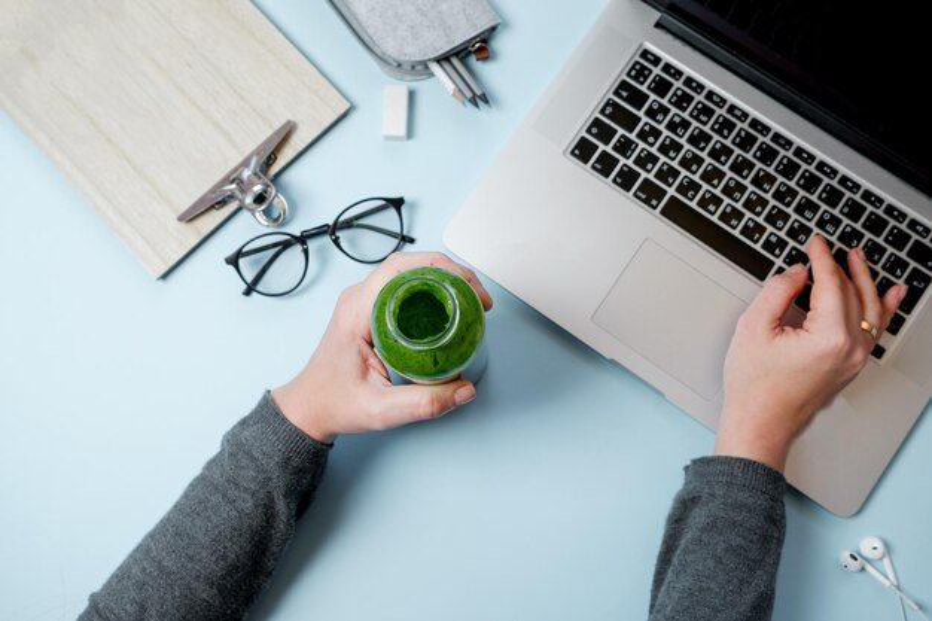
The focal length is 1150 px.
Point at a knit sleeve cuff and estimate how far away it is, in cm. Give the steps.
Position in the image: (736, 475)
Edges: (687, 469), (785, 481)
Span in pixels = √((785 - 687)² + (481 - 469)²) = 99 px
True span ≈ 6.9 cm
Depth = focal length × true span / span in pixels = 1150 × 6.9 / 99 = 80.2 cm
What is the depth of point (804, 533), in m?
0.843
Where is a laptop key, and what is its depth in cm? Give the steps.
Position in the image: (716, 237)
Edges: (664, 204), (768, 273)
Span in pixels = √((768 - 664)² + (273 - 204)²) = 125 px
True span ≈ 9.2 cm
Depth = focal length × true span / span in pixels = 1150 × 9.2 / 125 = 84.6 cm
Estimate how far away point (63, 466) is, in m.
0.890
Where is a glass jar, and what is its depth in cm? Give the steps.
Position in the image: (429, 328)
Edges: (393, 279), (474, 381)
Span in pixels = √((474 - 393)² + (381 - 279)²) = 130 px
True span ≈ 8.0 cm
Depth = focal length × true span / span in pixels = 1150 × 8.0 / 130 = 70.8 cm
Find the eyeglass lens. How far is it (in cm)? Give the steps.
Position in the image: (368, 231)
Edges: (334, 240), (401, 221)
Span in pixels = √((401 - 334)² + (240 - 221)²) = 70 px
True span ≈ 5.4 cm
Depth = focal length × true span / span in pixels = 1150 × 5.4 / 70 = 88.7 cm
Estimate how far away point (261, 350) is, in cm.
88.7
